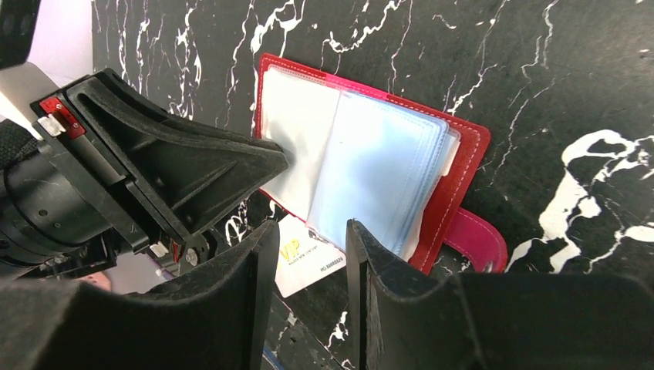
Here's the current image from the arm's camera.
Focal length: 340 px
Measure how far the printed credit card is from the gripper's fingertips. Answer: 10.6 centimeters.
